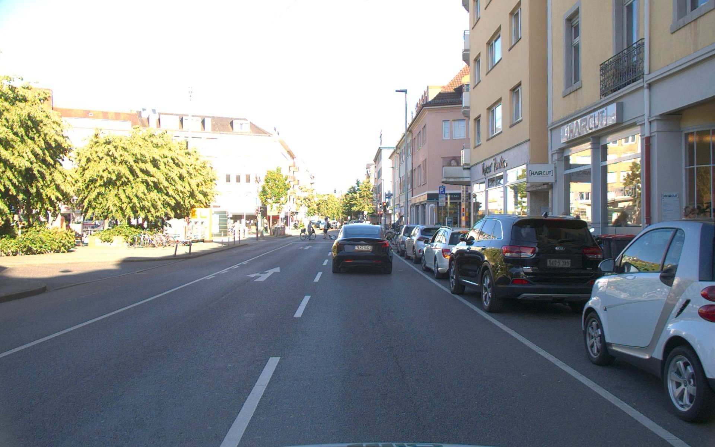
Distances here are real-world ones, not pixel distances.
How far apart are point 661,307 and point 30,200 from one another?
28.6m

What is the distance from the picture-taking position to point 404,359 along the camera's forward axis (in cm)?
685

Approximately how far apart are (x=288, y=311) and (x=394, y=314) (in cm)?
186

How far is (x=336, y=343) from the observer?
7.70 metres

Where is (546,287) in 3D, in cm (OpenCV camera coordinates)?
(297, 105, 976)

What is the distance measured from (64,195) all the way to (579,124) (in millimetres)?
23210

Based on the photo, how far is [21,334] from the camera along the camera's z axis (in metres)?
8.63

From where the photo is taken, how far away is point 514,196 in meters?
26.6

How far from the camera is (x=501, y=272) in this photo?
9898mm

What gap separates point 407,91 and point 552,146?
14869mm

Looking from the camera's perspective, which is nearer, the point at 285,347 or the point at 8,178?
the point at 285,347

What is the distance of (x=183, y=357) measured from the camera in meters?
6.86

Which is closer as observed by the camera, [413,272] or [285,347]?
[285,347]

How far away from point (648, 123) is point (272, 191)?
5905 centimetres

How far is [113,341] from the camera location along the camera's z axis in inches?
309

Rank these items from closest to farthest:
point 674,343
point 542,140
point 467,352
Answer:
point 674,343 < point 467,352 < point 542,140

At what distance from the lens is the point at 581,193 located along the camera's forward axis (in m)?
18.7

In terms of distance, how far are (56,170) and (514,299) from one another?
81.4 ft

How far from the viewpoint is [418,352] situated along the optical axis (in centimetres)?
709

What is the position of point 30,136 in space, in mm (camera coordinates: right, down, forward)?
(-14191, -3390, 25613)

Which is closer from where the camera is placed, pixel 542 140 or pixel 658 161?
pixel 658 161

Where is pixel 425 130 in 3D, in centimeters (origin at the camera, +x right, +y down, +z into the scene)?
(564, -777, 5464)

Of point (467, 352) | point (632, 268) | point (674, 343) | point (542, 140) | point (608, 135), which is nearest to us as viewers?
point (674, 343)
